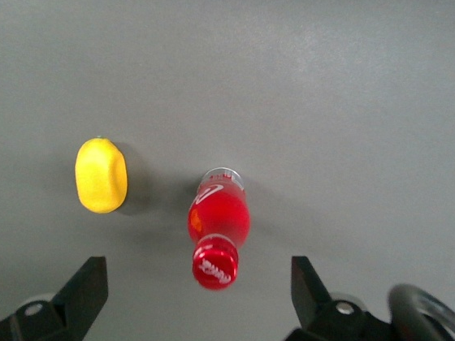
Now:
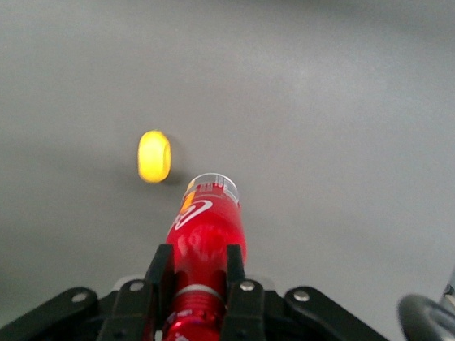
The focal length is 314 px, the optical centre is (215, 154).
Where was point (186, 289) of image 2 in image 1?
moved
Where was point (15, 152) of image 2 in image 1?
out of view
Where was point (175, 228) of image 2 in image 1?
moved
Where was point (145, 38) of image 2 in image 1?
[78, 4]
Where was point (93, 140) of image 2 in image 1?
[15, 156]
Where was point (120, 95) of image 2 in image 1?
[49, 89]
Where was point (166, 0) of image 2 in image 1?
out of view
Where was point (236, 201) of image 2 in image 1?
moved
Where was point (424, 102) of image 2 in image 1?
out of view
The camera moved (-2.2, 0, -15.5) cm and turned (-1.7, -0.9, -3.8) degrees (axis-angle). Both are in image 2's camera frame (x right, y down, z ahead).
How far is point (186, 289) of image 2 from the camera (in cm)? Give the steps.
In image 1: it moved, so can't triangulate
Estimated depth ~ 12.2 cm
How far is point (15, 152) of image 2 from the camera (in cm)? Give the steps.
In image 1: out of view, so can't triangulate
Estimated depth ~ 52.7 cm
